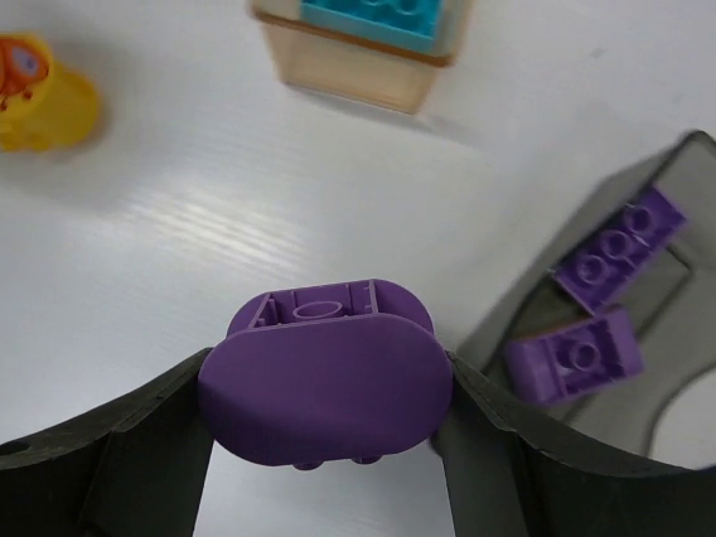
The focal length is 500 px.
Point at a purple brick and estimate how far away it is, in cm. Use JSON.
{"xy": [594, 274], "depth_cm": 22.6}
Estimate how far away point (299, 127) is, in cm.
24.6
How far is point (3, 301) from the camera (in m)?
0.243
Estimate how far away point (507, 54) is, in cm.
24.8
